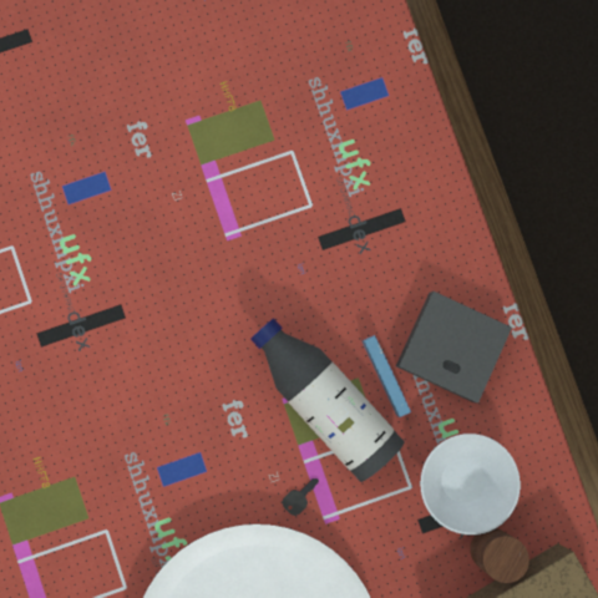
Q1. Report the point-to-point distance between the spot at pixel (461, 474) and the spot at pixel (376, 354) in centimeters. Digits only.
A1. 14.0

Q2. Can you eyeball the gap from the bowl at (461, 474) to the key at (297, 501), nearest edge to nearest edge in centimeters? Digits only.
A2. 9.8

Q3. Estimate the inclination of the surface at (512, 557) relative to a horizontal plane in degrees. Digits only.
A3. 0

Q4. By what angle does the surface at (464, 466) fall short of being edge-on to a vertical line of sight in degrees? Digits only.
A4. 89

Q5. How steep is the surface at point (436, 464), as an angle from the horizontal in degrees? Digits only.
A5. 53

